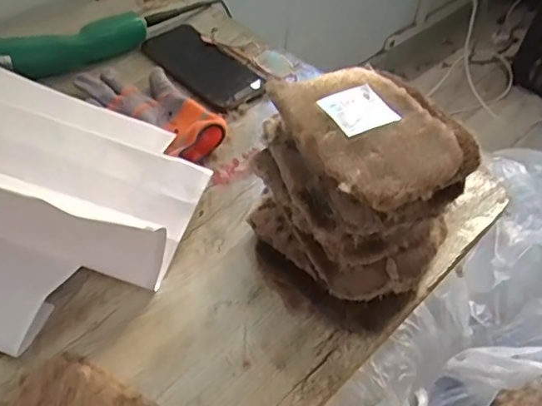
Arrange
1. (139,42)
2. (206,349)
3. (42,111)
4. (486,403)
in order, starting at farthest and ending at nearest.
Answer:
(139,42), (486,403), (42,111), (206,349)

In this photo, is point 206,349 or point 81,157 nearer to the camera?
point 206,349

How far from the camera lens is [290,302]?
46.6 cm

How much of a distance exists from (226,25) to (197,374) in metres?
0.48

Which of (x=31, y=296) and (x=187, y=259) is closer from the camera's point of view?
(x=31, y=296)

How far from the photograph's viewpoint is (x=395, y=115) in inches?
15.55

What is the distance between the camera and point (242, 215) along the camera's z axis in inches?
20.77

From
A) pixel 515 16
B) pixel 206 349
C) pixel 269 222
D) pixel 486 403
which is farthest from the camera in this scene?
pixel 515 16

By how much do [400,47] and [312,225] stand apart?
1391mm

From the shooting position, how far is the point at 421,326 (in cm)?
77.8

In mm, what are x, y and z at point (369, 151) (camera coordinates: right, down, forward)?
(64, -33, 371)

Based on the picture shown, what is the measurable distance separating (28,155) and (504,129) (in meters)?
1.28

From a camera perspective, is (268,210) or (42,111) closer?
(268,210)

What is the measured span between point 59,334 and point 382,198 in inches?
10.56

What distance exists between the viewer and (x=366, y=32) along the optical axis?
172.6cm

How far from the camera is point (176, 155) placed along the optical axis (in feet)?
1.79

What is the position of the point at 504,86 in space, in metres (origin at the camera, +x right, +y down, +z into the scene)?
(0.708, -0.356, 1.745)

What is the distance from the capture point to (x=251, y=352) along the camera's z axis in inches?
17.15

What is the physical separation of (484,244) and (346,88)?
604mm

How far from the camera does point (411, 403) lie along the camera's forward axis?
2.391 feet

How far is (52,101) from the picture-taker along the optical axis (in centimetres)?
58.5

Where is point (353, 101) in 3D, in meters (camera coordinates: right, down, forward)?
(0.058, -0.071, 0.400)

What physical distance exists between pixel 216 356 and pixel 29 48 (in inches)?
16.65
